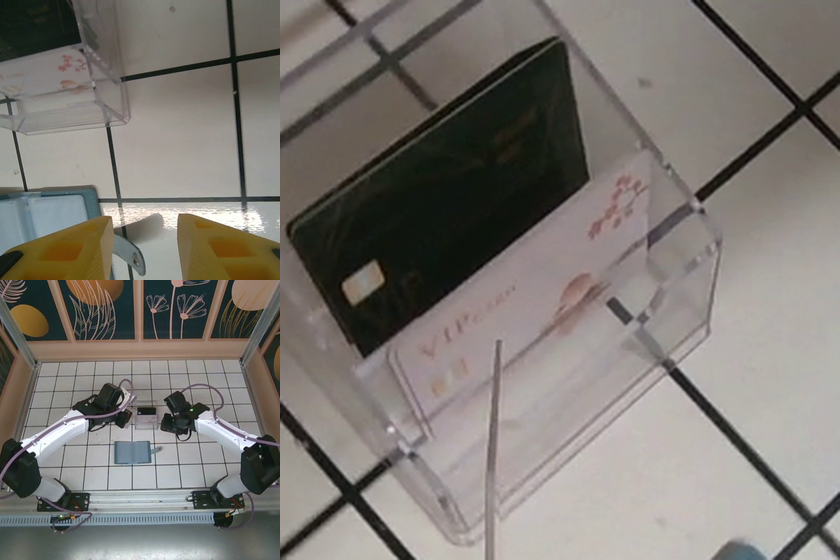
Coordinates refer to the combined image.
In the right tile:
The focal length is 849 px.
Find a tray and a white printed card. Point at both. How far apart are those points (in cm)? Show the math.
Tray: pixel (528, 460), depth ≈ 25.3 cm
White printed card: pixel (539, 289), depth ≈ 22.8 cm
Offset across the image ≈ 4.8 cm
Depth offset = 25.3 - 22.8 = 2.5 cm
Straight-line distance = √(offset across the image² + depth offset²) = √(4.8² + 2.5²) = 5.4 cm
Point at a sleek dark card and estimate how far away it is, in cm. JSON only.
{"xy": [443, 193], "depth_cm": 22.0}
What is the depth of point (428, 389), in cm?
22.5
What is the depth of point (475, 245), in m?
0.240
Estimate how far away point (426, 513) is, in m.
0.249
